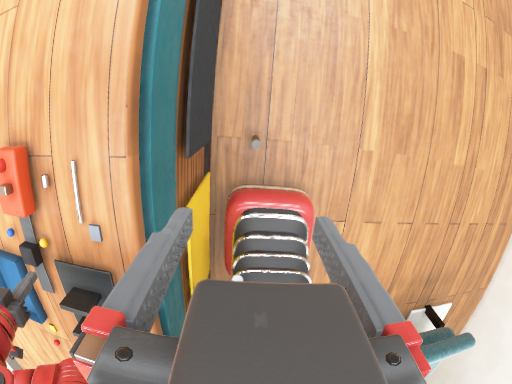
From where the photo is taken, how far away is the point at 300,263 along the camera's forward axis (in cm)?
105.1

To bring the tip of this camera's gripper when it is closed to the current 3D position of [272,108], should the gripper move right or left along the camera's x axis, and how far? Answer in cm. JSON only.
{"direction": "right", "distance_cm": 8.6}

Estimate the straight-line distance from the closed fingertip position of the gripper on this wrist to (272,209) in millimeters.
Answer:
1013

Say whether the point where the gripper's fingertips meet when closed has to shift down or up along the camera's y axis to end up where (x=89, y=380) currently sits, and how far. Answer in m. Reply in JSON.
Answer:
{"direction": "down", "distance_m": 0.020}

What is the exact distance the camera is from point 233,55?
3.835 ft

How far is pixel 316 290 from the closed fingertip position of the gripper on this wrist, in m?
0.122

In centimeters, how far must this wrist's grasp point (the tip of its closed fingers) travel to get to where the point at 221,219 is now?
130.6

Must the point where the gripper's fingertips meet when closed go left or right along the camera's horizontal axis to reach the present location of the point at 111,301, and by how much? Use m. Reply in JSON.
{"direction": "left", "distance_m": 0.049}

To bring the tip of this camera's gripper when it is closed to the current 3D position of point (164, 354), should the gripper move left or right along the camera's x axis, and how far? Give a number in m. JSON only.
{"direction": "left", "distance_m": 0.020}

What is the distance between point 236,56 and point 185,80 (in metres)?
0.567

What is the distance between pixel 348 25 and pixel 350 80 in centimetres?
32.0

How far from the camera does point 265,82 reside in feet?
3.998

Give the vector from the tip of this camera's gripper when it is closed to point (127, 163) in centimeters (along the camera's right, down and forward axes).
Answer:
(-21.1, -6.8, 21.7)

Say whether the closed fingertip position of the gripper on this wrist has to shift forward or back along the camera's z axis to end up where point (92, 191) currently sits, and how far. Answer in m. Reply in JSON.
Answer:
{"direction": "forward", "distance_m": 0.227}

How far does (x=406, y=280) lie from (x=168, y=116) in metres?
1.967

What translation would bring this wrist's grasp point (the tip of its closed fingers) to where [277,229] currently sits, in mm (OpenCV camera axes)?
(99, 148, 974)

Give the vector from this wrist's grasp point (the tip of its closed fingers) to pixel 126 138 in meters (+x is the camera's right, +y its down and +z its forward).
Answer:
(-0.209, -0.108, 0.204)

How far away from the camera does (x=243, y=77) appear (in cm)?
120.8

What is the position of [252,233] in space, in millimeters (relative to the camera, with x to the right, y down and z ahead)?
(-16, 184, 1120)

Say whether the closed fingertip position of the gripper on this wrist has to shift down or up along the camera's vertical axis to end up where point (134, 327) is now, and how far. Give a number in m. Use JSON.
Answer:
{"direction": "down", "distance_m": 0.023}
